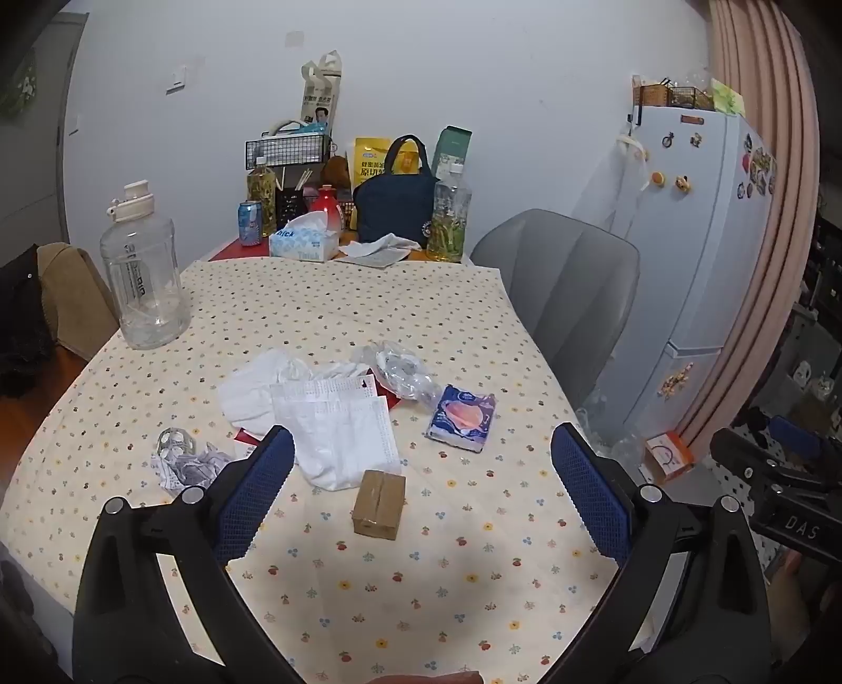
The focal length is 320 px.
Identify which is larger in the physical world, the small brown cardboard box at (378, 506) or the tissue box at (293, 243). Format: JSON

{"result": "tissue box"}

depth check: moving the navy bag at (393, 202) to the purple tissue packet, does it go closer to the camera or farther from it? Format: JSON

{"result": "closer"}

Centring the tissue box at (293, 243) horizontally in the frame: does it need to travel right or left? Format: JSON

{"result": "right"}

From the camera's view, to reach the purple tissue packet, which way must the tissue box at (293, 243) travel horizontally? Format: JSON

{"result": "right"}

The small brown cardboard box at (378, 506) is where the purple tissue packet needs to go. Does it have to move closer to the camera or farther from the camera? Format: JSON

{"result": "closer"}

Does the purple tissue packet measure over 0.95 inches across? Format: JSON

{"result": true}

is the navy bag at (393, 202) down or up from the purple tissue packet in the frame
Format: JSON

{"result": "up"}

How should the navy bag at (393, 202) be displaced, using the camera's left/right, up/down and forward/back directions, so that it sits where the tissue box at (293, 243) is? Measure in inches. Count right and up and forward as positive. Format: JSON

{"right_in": -7.9, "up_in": -5.1, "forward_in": -4.5}

